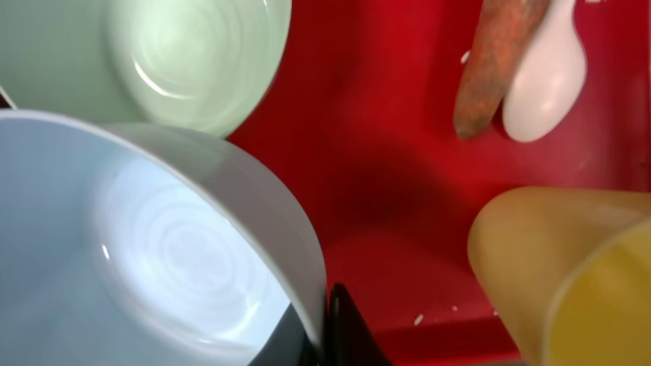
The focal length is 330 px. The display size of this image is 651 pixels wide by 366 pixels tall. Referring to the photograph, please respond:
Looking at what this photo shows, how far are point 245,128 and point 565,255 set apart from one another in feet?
0.46

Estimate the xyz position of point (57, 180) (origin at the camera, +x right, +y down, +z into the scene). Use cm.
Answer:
(-8.9, -0.1, 10.8)

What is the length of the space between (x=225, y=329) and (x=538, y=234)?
11.8 centimetres

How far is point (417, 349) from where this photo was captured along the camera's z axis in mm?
164

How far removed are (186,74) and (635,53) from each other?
0.685 ft

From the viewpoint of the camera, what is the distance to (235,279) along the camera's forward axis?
0.12 m

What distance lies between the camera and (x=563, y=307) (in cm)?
8.1

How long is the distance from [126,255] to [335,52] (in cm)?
12.6

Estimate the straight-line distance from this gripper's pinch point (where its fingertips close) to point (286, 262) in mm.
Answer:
26

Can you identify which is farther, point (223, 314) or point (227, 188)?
point (223, 314)

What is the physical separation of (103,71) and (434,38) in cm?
15.9

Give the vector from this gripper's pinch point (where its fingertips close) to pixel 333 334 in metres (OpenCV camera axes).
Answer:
(0.002, -0.003, -0.027)

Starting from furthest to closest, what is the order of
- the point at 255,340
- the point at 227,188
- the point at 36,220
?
the point at 255,340 > the point at 36,220 > the point at 227,188

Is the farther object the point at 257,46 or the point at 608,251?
the point at 257,46

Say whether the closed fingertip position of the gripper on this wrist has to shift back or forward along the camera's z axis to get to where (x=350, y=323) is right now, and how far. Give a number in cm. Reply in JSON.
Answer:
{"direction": "back", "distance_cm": 2.7}

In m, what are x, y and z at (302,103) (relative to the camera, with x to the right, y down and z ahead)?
(-0.011, -0.040, 0.162)

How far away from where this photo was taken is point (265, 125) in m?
0.16

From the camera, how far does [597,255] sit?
7.9 centimetres

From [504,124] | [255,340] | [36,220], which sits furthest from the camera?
[504,124]

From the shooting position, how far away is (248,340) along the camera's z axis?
130 mm

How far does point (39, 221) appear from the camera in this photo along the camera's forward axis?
10.9 cm

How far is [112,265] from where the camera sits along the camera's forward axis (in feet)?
0.42

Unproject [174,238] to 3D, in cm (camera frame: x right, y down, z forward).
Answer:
(-5.7, 2.0, 12.4)

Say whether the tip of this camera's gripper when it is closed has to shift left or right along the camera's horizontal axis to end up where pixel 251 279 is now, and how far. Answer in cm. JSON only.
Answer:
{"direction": "left", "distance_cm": 2.6}

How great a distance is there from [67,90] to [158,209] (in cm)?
7.5

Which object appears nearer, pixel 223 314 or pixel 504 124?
pixel 223 314

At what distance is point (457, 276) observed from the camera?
170mm
